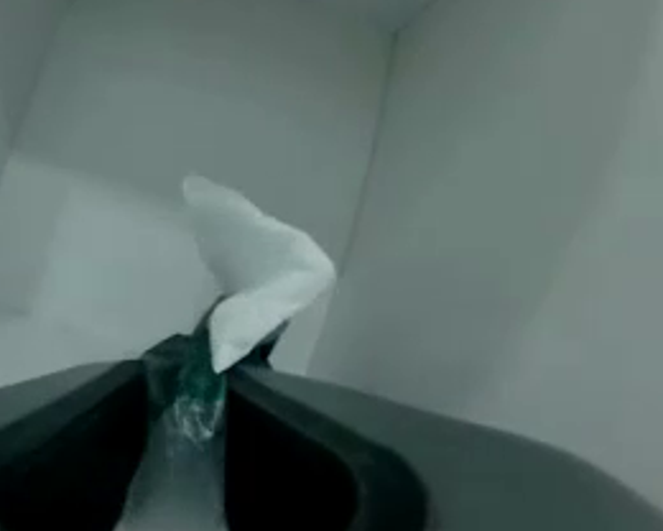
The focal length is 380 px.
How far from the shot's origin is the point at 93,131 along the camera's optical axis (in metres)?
0.211

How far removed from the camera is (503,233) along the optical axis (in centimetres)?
15.3

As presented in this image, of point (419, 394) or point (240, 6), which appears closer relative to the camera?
point (419, 394)

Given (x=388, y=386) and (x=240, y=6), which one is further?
(x=240, y=6)

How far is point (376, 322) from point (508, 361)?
0.093m

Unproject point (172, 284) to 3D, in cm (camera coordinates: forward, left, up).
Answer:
(24.3, 10.3, -1.6)

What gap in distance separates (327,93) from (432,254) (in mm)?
141

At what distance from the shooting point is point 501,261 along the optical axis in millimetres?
151

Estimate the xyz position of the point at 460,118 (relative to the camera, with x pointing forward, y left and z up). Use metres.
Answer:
(0.189, -0.066, 0.068)

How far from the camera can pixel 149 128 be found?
0.224m

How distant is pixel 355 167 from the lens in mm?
274

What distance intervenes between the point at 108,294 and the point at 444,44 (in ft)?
0.857

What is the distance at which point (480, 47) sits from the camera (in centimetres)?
17.8

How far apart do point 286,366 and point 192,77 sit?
8.34 inches

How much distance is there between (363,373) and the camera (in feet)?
0.722

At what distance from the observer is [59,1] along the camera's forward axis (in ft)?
0.578

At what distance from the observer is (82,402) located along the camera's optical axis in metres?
0.072

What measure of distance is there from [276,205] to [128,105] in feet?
0.407

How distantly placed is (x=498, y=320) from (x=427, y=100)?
0.132 metres

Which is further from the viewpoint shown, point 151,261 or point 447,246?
point 151,261

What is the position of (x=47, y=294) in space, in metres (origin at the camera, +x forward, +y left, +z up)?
(0.215, 0.186, -0.029)
